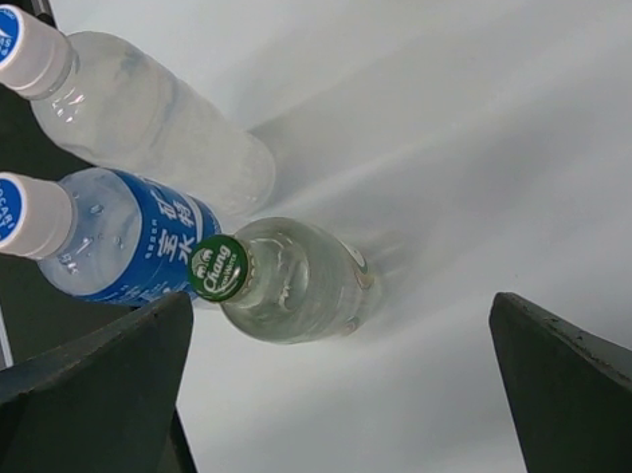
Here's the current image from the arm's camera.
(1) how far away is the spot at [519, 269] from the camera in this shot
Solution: Around 32.6 cm.
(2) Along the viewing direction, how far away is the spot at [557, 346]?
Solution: Roughly 10.2 cm from the viewpoint.
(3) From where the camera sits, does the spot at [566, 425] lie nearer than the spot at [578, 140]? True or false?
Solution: true
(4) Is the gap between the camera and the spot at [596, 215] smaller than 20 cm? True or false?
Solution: false
